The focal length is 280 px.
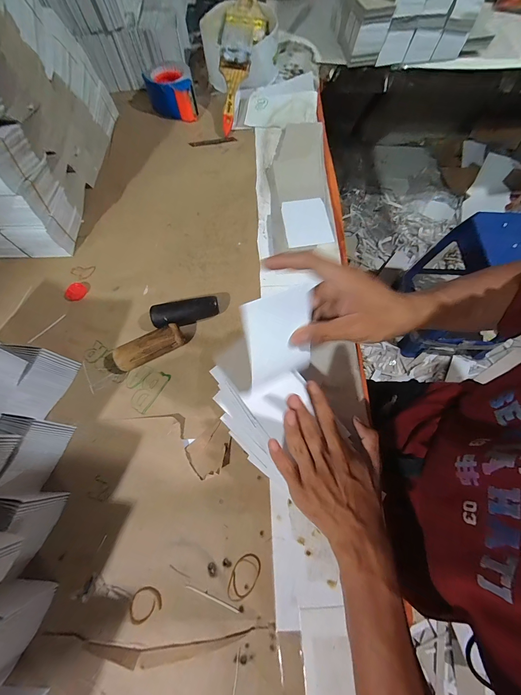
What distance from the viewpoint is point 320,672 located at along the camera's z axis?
289 millimetres

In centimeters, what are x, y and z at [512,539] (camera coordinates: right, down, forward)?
(20.2, 15.4, 22.1)

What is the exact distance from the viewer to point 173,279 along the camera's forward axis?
1.595 feet

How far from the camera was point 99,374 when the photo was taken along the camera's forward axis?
0.427 m

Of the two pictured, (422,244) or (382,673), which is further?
(422,244)

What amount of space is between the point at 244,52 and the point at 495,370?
1.348 m

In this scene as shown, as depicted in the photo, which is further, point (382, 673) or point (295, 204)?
point (295, 204)

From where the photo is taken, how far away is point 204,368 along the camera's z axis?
1.378 ft

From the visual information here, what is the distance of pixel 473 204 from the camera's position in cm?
150.7

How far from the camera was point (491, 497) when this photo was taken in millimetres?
249

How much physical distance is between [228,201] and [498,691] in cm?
72.6

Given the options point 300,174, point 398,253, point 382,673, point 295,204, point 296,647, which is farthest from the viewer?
point 398,253

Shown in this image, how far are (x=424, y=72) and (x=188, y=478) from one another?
4.077 ft

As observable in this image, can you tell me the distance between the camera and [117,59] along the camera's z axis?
653mm

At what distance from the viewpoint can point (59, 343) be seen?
1.446 feet

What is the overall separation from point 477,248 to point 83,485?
1.131 meters

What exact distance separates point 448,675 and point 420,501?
2.986 ft

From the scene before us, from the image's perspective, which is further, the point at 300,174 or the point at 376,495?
the point at 300,174

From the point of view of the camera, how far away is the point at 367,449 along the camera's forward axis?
335 millimetres

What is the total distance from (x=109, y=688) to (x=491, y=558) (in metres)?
0.405

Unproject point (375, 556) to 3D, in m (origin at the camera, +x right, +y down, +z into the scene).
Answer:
(0.118, 0.213, 0.282)

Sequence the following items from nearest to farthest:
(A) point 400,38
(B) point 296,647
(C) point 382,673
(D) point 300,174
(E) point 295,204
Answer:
(C) point 382,673 → (B) point 296,647 → (E) point 295,204 → (D) point 300,174 → (A) point 400,38

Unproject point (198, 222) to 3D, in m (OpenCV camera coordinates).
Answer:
(-0.120, -0.242, 0.534)
